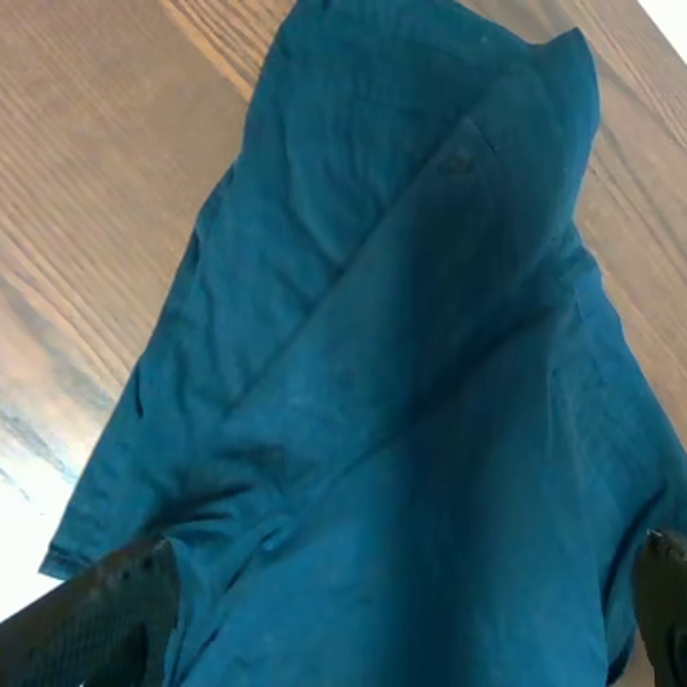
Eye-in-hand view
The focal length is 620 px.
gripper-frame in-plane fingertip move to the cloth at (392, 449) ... 0.009 m left / 0.148 m down.
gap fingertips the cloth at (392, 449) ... 0.279 m.
